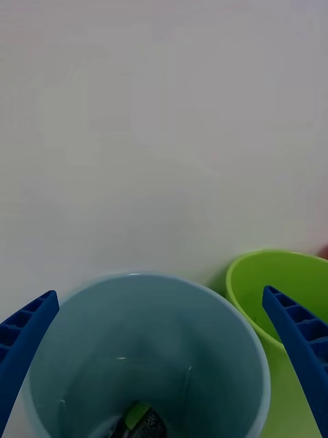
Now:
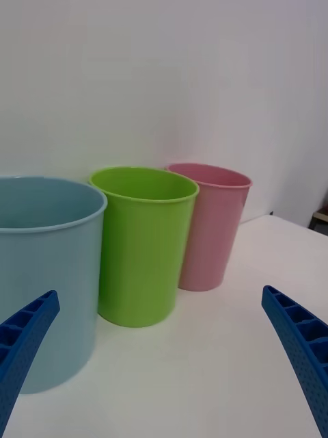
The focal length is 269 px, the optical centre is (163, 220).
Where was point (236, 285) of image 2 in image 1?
out of view
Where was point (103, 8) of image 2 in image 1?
[289, 34]
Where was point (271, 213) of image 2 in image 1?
out of view
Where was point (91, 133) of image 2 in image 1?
[236, 210]
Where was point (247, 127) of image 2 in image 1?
out of view
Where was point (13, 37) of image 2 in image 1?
[156, 94]
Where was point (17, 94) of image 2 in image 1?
[149, 167]
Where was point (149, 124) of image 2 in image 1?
[316, 192]
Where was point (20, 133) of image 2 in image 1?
[144, 217]
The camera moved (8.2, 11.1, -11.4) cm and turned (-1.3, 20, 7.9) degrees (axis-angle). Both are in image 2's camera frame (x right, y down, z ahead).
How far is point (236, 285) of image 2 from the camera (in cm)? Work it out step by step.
In image 1: out of view, so can't triangulate
Depth by eye: about 56.9 cm
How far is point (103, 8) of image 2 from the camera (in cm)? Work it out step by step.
In image 1: (289, 34)
Lens distortion: small
Corrected for the turn = (289, 34) rotated by (1.3, -20, -7.9) degrees = (164, 31)
Disparity in x = 164 - 103 = 61 px
Pixels from centre = 164 - 163 = 1 px
Depth = (focal length * move right - pixels from centre * move ahead) / disparity = (269 * 8.2 - 1 * (-11.4)) / 61 = (2205.8 - (-11.4)) / 61 = 2217.2 / 61 = 36.3 cm
